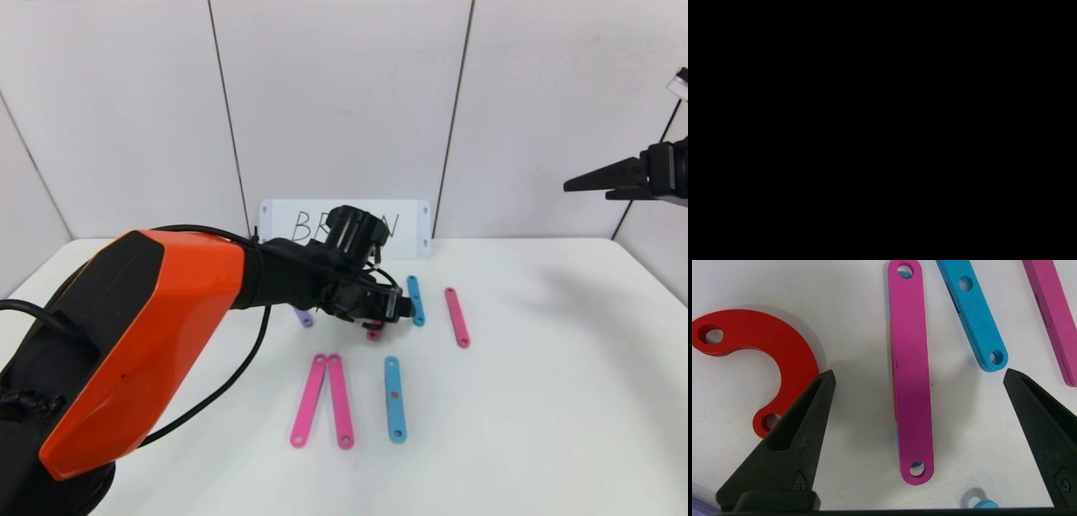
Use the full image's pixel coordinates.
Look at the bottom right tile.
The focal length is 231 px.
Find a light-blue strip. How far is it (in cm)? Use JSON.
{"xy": [976, 316], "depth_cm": 14.2}
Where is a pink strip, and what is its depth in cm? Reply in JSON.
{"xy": [912, 367], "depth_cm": 12.9}
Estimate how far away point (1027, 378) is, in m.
0.108
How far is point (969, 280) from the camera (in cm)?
14.4
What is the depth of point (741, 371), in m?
0.117
